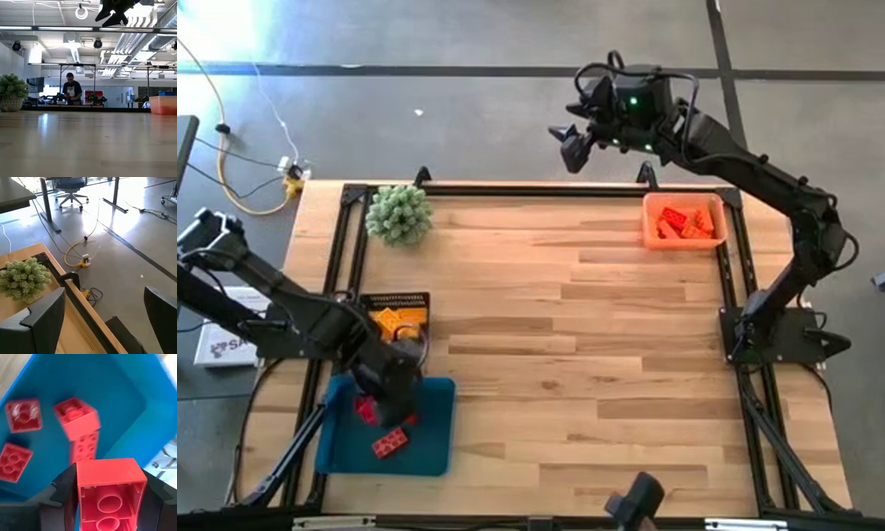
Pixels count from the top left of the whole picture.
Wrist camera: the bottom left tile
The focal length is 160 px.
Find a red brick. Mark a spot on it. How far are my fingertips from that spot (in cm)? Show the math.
Where the fingertips would meet: pixel (104, 471), depth ≈ 11.0 cm
Red brick: pixel (106, 473), depth ≈ 7.9 cm
Ahead = object depth - fingertip depth = 7.9 - 11.0 = -3.1 cm
Right of the fingertips ≈ -0.2 cm
Down from the fingertips ≈ -0.4 cm
Total distance = √(ahead² + right² + down²) = √((-3.1)² + (-0.2)² + (-0.4)²) = 3.1 cm
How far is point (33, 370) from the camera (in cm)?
17.5
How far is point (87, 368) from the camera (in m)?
0.195
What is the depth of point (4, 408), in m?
0.182
